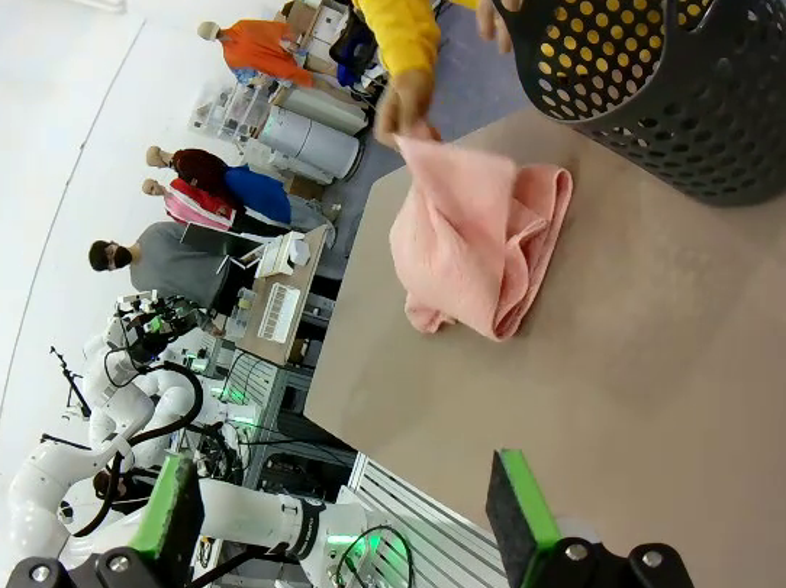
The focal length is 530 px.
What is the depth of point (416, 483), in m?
0.713
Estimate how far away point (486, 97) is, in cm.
265.2
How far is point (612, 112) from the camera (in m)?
0.283
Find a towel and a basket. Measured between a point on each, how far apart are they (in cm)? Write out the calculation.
Towel: at (476, 242), depth ≈ 63.5 cm
Basket: at (672, 65), depth ≈ 23.1 cm
Difference in the image plane ≈ 5.0 cm
Depth difference = 63.5 - 23.1 = 40.4 cm
Straight-line distance = √(difference in the image plane² + depth difference²) = √(5.0² + 40.4²) = 40.7 cm
